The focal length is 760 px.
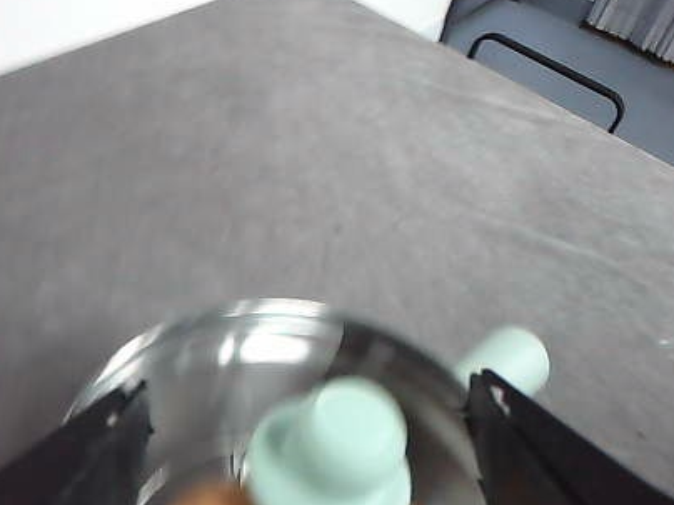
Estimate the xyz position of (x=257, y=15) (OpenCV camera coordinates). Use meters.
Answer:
(-0.082, -0.245, 0.769)

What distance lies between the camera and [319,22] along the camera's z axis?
0.80m

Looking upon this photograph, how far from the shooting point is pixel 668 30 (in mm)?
2999

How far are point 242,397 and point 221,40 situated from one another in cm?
50.4

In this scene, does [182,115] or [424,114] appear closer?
[182,115]

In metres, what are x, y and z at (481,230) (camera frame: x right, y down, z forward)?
(0.115, -0.018, 0.611)

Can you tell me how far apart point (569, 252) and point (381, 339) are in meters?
0.37

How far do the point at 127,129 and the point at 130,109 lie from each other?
0.03 m

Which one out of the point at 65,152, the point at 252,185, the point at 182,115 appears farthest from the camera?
the point at 182,115

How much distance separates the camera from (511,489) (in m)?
0.10

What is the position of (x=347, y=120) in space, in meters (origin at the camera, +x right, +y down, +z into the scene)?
(0.010, -0.118, 0.673)

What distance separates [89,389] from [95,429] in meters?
0.15

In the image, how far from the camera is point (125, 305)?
45.1 cm

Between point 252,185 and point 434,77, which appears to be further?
point 434,77

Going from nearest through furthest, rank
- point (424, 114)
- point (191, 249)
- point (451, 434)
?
point (451, 434)
point (191, 249)
point (424, 114)

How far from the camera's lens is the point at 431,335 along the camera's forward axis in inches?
20.09

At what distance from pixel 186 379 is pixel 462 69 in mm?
621

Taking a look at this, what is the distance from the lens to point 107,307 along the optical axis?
0.45m

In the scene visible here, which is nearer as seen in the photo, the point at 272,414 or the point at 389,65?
the point at 272,414

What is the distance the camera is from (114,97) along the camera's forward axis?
598 millimetres

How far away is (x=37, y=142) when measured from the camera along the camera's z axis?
53.2 cm

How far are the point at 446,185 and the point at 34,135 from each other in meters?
0.33

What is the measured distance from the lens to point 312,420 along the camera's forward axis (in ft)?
0.68
